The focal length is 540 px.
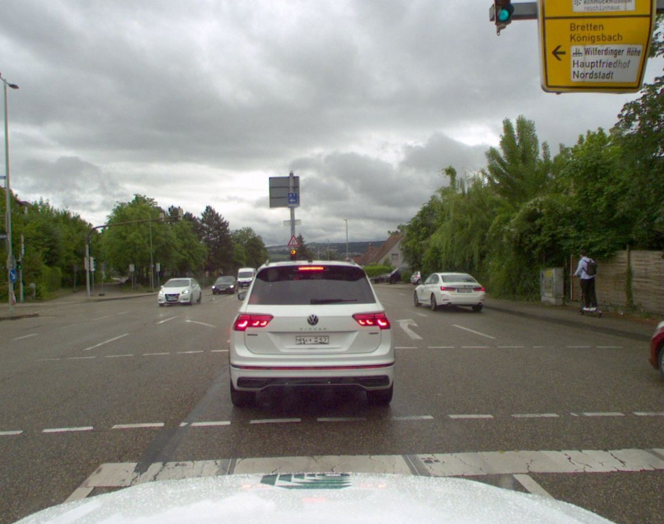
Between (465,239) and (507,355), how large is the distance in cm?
2427

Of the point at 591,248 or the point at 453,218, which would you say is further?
the point at 453,218

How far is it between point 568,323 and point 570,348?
18.8 feet

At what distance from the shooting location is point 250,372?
5421mm

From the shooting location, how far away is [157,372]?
830 centimetres

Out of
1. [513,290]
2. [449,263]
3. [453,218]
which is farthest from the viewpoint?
[449,263]

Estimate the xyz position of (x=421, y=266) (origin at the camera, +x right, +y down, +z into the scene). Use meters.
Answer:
(7.74, 0.44, 48.80)

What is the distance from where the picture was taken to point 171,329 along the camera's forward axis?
1499 cm

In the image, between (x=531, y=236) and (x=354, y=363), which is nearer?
(x=354, y=363)

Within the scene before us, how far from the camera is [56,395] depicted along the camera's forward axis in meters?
6.90

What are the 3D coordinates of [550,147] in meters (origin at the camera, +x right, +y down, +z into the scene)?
(9.24, -4.84, 23.98)

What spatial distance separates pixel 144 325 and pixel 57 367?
24.3ft

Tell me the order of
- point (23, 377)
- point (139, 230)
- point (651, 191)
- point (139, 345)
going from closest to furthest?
point (23, 377)
point (139, 345)
point (651, 191)
point (139, 230)

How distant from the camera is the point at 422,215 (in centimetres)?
4874

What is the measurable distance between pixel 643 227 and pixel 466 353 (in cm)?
828

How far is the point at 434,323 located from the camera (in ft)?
51.3

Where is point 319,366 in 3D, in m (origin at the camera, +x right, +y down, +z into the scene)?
(-0.14, 1.03, 5.40)

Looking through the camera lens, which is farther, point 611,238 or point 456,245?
point 456,245

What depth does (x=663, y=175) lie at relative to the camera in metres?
13.0

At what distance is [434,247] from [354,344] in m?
36.6

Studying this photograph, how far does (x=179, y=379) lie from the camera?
24.8ft

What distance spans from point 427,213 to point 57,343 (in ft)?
129

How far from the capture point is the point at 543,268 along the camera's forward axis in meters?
21.6
